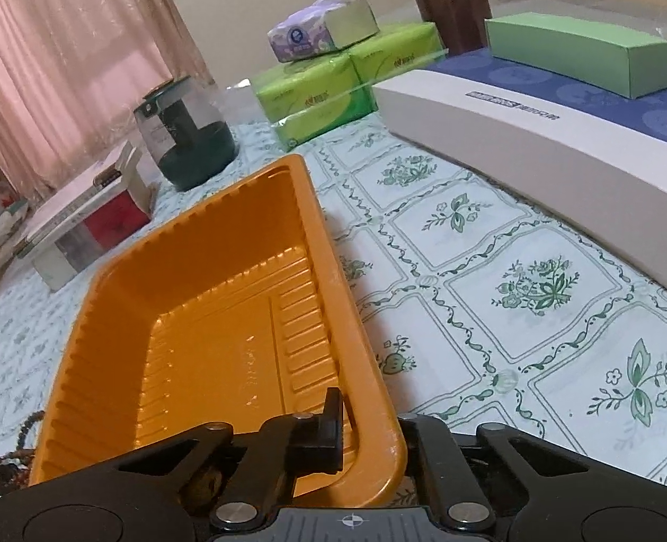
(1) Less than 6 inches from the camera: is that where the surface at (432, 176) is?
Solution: No.
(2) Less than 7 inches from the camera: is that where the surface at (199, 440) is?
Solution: Yes.
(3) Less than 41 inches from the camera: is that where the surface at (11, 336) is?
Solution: Yes.
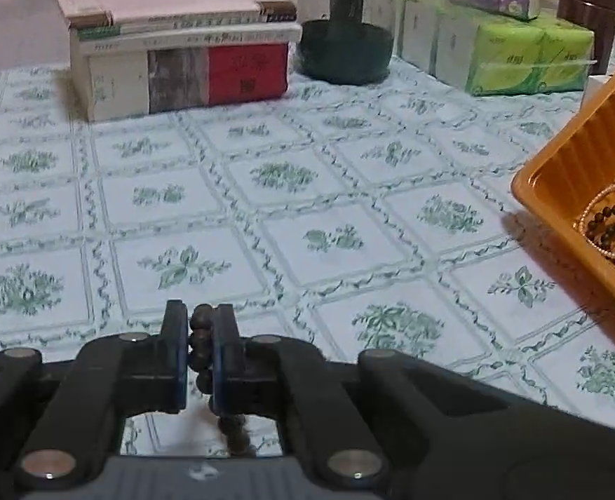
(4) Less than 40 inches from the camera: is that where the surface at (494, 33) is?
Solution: Yes.
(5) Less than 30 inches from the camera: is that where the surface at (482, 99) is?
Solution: Yes.
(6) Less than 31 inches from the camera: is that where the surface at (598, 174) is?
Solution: Yes.
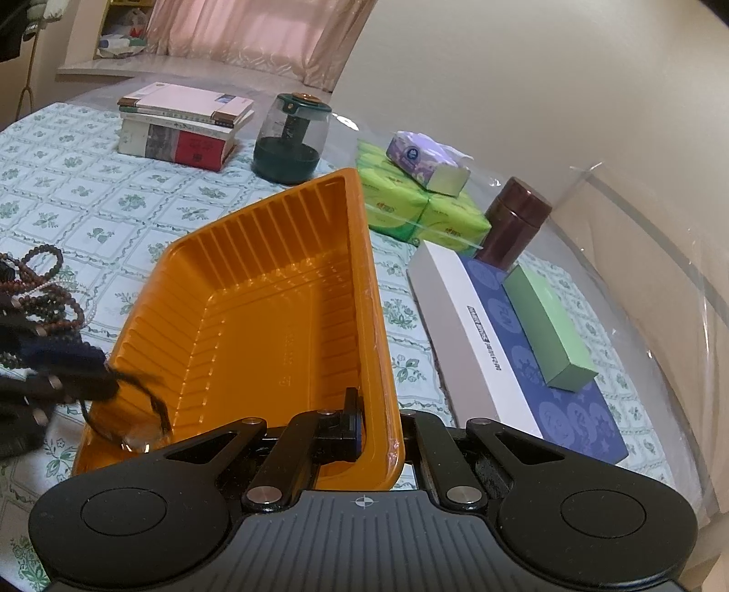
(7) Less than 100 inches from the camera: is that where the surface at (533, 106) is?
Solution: Yes.
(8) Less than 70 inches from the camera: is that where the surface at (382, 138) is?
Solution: Yes.
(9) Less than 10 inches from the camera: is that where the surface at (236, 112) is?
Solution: No.
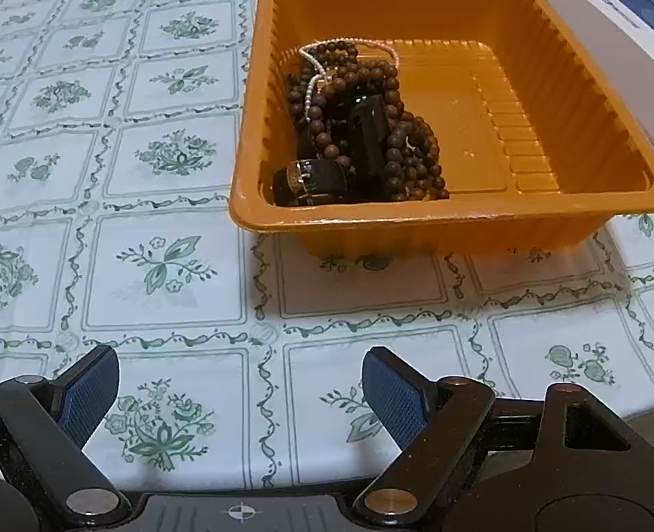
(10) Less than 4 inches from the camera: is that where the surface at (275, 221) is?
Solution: No.
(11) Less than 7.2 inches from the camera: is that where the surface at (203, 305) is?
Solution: No.
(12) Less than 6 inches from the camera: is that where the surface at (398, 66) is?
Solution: No.
